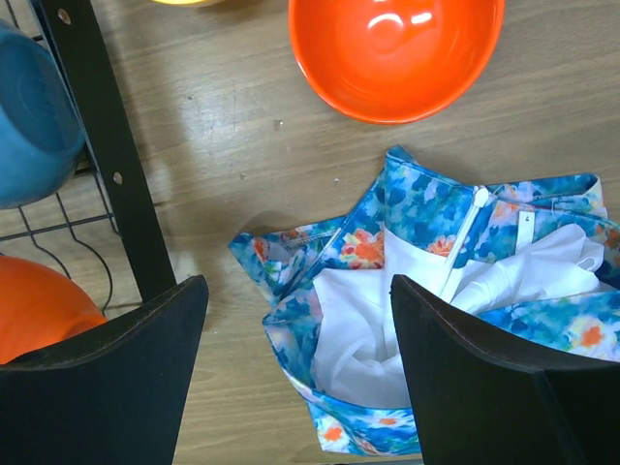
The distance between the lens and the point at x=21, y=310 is 15 cm.
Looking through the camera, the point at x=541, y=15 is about 24 cm away.
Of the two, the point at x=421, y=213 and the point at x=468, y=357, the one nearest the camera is the point at x=468, y=357.
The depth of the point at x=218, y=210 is 30 cm.
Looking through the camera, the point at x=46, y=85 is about 22 cm away.
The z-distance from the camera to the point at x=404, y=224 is 24 cm.
